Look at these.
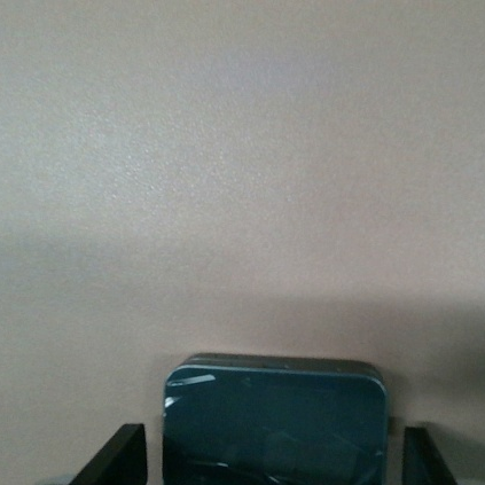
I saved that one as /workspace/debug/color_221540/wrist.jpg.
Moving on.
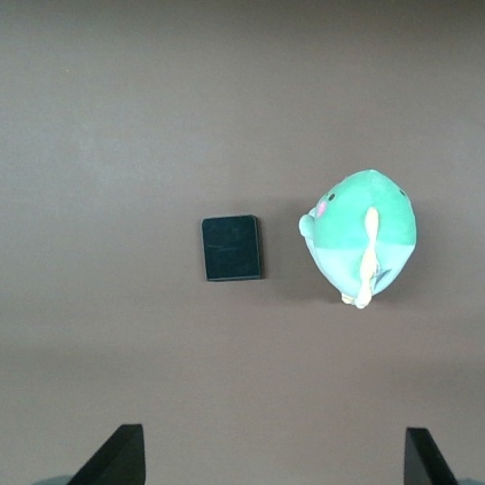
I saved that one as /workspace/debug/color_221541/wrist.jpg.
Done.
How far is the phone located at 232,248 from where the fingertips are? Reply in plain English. My estimate: 43.7 cm.
